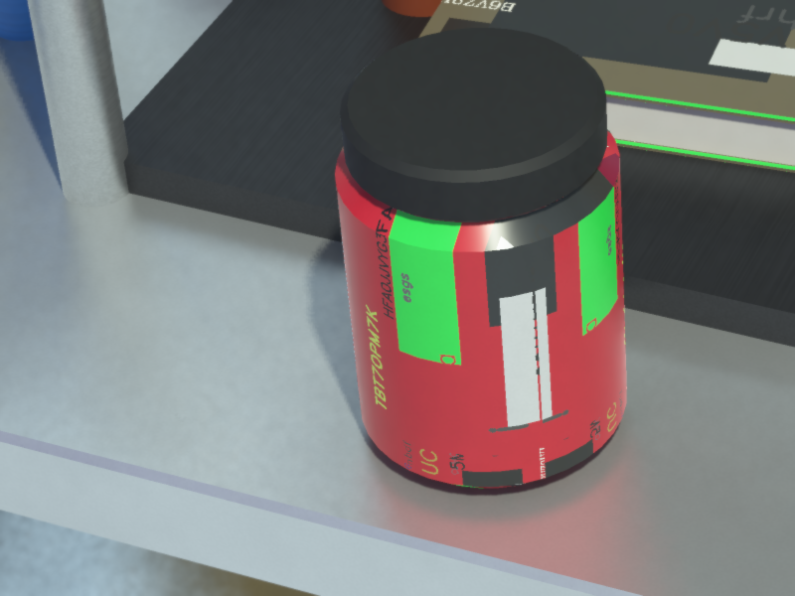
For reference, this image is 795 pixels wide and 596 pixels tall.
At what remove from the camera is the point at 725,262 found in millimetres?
749

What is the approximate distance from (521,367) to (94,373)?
0.447 ft

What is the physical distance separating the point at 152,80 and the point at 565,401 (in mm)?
230

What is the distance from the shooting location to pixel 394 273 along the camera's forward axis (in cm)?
66.1

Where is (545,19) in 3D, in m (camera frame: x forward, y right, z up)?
(0.817, 0.043, 0.082)

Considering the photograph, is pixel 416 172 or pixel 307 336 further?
pixel 307 336

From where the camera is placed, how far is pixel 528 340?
667 millimetres

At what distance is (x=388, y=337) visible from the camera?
677 millimetres

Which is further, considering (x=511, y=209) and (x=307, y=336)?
(x=307, y=336)

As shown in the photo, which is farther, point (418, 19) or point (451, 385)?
point (418, 19)

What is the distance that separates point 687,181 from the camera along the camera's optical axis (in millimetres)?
779

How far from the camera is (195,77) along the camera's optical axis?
0.838 m

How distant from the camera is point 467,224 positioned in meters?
0.649

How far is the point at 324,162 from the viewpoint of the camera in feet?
2.621

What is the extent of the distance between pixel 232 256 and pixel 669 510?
16.1 cm

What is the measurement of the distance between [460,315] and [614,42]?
6.70 inches

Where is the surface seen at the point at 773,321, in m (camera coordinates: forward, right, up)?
(0.735, 0.099, -0.006)

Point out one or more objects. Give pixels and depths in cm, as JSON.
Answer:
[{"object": "jar", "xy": [483, 256], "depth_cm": 64.9}]
